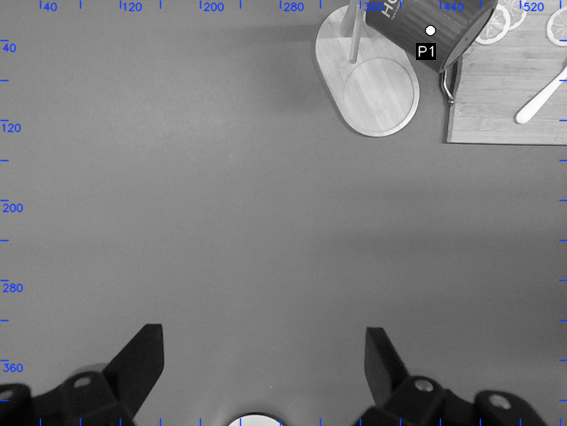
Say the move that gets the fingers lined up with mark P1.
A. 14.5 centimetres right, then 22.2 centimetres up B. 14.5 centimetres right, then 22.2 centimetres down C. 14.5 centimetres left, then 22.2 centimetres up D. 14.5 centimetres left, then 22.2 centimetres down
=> A
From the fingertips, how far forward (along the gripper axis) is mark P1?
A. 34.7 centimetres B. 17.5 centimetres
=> B
